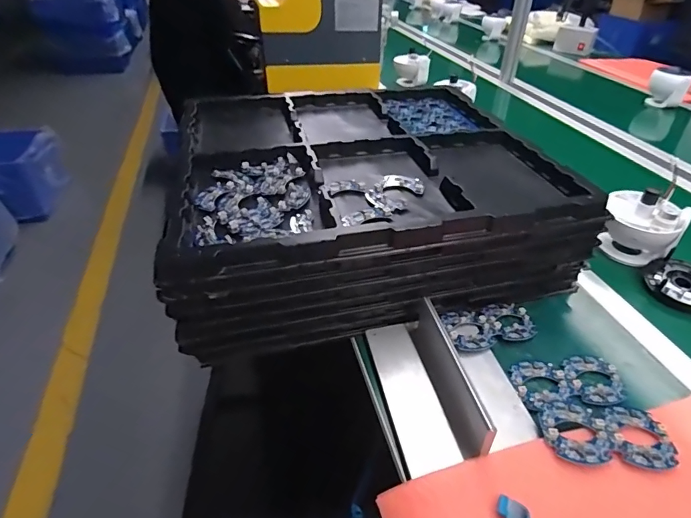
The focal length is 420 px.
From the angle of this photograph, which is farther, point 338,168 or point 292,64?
point 292,64

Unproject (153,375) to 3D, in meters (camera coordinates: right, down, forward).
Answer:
(-0.517, 0.316, 1.198)

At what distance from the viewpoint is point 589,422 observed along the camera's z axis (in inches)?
15.78

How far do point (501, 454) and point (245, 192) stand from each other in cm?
42.4

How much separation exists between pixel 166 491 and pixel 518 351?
3.289 feet

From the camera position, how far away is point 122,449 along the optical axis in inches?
44.46

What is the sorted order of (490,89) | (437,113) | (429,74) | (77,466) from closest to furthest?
(437,113) → (77,466) → (429,74) → (490,89)

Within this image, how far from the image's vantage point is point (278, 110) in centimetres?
82.1

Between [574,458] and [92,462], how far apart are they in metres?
1.158

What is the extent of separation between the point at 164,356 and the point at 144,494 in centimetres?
33.6

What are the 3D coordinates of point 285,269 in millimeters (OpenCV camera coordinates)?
(-61, 10, 447)

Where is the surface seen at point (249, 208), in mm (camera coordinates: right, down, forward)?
(-117, -63, 534)

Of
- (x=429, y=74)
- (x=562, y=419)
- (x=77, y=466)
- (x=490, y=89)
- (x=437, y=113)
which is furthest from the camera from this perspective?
(x=490, y=89)

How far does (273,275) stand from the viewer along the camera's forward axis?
0.449m

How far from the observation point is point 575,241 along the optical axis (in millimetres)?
517

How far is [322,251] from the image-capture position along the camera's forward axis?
1.465 ft

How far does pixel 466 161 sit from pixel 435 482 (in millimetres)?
444

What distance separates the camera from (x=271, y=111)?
0.818 m

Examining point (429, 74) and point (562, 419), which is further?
point (429, 74)

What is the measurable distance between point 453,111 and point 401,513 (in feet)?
2.272

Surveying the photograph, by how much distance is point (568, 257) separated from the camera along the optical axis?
54.0 centimetres

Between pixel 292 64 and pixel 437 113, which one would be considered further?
pixel 292 64

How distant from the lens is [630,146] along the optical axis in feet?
3.737
